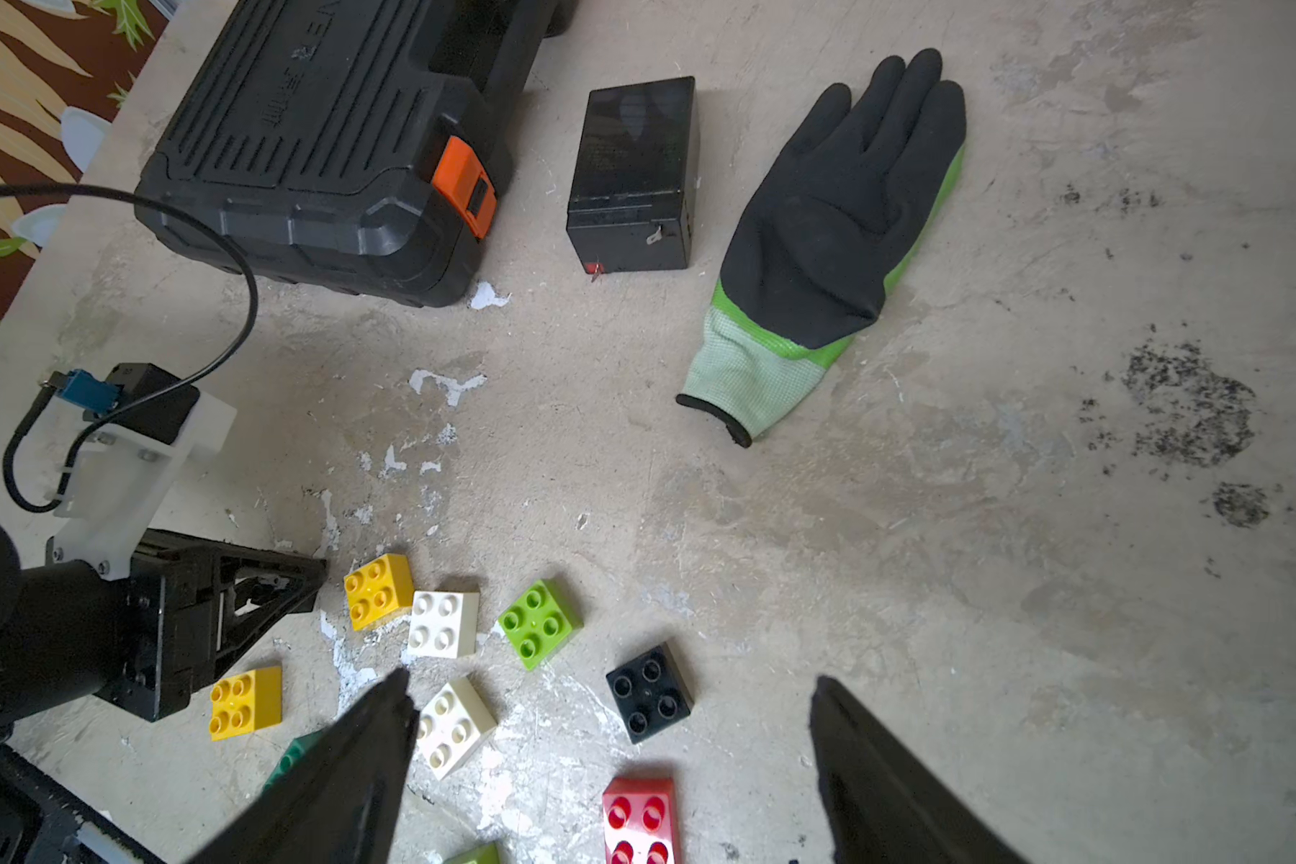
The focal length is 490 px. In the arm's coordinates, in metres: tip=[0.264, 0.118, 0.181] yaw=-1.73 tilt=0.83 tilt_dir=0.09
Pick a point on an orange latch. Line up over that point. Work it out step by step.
Orange latch: pixel (464, 186)
Where the gripper would land: (690, 649)
Offset right in the picture ~ -0.127 m
Offset up in the picture ~ 0.258 m
Picture right, in the arm's axes = (cos(yaw), sin(yaw)) = (cos(-1.73), sin(-1.73)) = (-0.159, -0.987)
Picture up, in the arm's axes = (-sin(yaw), cos(yaw)) = (0.987, -0.159)
Move = offset right * picture right + offset up * picture up = -0.127 * (-0.159, -0.987) + 0.258 * (0.987, -0.159) = (0.275, 0.084) m
New position = tip + move = (0.264, 0.118) + (0.275, 0.084) = (0.539, 0.202) m
Length of the move = sqrt(0.275**2 + 0.084**2) = 0.288 m
Lined up already (within 0.02 m)? 0.288 >= 0.02, so no
